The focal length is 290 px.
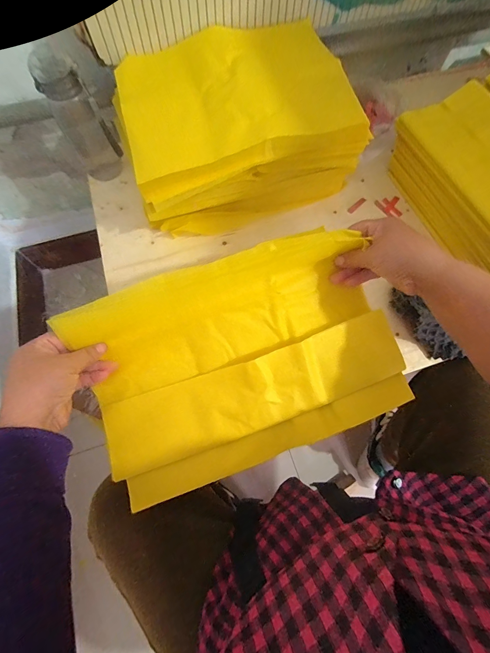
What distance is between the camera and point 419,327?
42.8 centimetres

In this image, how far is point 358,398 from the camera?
1.149ft

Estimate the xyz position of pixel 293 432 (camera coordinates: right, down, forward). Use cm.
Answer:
(5.7, 12.5, 34.3)

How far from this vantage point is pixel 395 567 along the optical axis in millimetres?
187

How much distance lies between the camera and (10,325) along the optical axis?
0.769 metres

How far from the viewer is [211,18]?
1.602 feet

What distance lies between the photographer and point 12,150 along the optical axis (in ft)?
2.115

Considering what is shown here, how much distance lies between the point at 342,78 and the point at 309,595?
2.113 ft

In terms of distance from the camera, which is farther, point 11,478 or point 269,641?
point 11,478

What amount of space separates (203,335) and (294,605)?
9.89 inches

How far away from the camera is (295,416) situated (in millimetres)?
343

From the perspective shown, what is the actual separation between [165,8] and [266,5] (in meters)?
0.172

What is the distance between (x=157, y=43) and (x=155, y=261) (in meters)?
0.367

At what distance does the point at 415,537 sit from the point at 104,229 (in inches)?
23.93

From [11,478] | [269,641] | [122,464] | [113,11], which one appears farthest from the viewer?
[113,11]

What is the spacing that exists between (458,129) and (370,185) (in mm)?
149

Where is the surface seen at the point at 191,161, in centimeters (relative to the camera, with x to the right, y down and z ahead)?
(-7.6, -23.4, 41.3)

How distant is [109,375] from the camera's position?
336 millimetres

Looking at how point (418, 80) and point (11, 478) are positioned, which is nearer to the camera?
point (11, 478)

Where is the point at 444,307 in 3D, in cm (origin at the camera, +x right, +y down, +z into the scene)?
(20.2, -1.9, 29.5)

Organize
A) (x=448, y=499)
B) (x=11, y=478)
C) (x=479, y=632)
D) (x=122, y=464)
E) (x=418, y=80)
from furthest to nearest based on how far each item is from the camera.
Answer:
(x=418, y=80) → (x=448, y=499) → (x=122, y=464) → (x=11, y=478) → (x=479, y=632)

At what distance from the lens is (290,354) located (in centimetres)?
33.5
